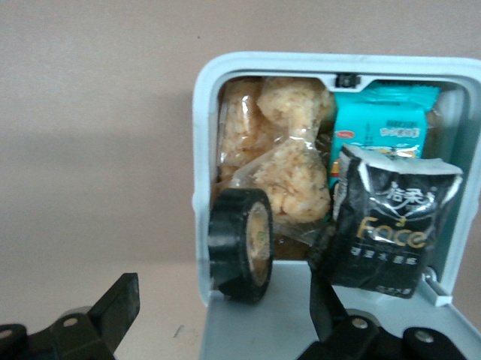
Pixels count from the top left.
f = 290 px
If a plate must go to the right of both the black wrapper and the dark tape roll in the image, which one must it go beside, the dark tape roll or the black wrapper?
the black wrapper
Copying the photo's arrangement of the dark tape roll and the black wrapper onto a shelf, which side would the dark tape roll occupy, left or right?
left
